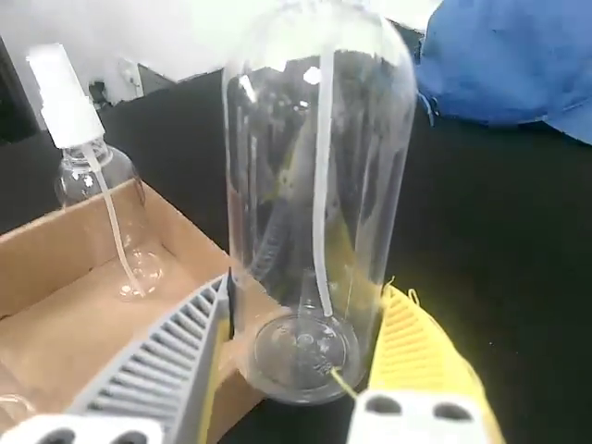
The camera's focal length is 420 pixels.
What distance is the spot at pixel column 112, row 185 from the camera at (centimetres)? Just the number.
22.7
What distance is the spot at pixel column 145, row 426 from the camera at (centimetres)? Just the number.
7.1
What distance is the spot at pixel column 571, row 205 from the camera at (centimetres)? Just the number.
33.0
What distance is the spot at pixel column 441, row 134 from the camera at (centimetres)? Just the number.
40.9
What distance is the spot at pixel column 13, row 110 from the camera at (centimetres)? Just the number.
133.3
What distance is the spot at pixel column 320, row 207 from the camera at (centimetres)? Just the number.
9.7
